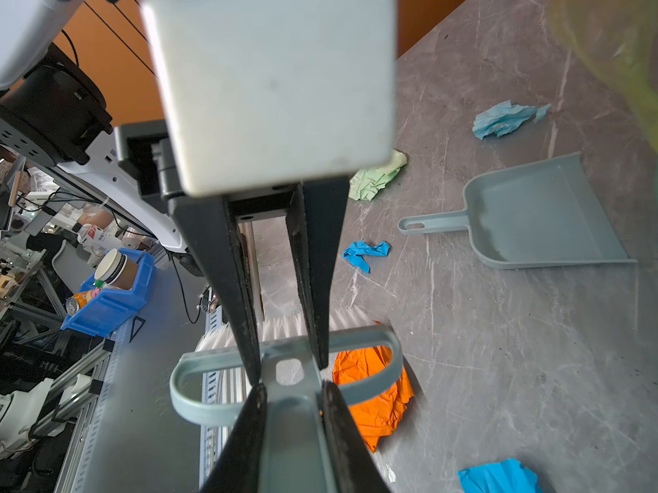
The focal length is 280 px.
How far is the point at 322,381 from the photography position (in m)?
0.107

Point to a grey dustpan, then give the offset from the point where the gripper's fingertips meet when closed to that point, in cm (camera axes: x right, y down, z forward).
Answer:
[542,213], offset (24.0, -8.1, 23.5)

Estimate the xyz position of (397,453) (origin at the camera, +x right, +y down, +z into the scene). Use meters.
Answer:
(0.064, 0.187, 0.283)

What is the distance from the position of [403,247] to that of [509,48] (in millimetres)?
367

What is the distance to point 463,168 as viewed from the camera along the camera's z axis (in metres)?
0.412

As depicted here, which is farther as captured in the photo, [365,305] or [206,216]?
[365,305]

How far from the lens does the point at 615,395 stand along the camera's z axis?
9.42 inches

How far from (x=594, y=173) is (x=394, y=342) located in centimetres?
32.5

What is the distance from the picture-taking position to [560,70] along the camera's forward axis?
1.350ft

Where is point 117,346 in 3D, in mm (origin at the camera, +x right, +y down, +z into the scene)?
(-574, 254, 688)

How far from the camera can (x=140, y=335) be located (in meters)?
0.652

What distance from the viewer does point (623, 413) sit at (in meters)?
0.233

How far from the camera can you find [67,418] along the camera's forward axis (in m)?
0.637

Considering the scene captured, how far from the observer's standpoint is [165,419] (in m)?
0.465

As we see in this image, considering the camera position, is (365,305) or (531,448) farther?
(365,305)

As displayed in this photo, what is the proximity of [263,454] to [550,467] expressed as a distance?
0.857ft

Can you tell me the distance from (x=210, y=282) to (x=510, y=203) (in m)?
0.362

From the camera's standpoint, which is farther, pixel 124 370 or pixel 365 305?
pixel 124 370
